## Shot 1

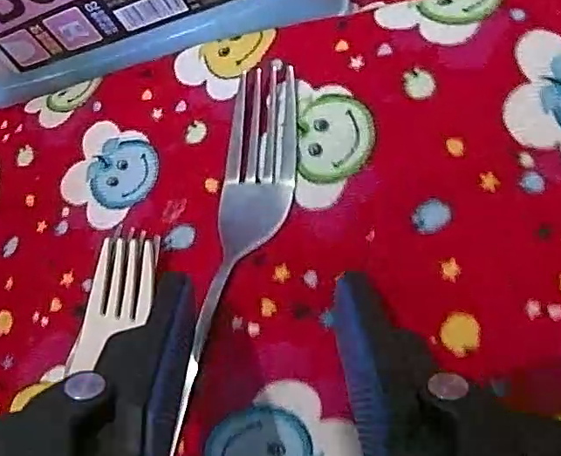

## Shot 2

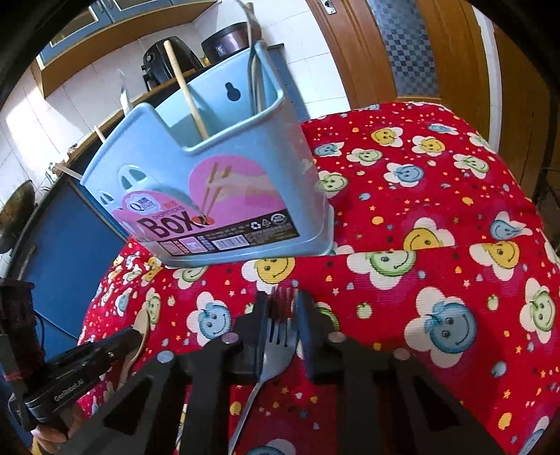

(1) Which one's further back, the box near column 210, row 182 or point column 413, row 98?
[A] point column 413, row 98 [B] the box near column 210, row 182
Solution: [A]
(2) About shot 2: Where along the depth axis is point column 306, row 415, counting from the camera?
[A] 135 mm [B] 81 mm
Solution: [B]
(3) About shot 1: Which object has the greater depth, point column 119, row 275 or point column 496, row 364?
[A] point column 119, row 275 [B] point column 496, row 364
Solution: [A]
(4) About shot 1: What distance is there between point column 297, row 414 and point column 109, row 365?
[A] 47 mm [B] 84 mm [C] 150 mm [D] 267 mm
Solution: [A]
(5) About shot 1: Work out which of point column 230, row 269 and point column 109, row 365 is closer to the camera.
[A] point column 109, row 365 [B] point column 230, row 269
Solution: [A]
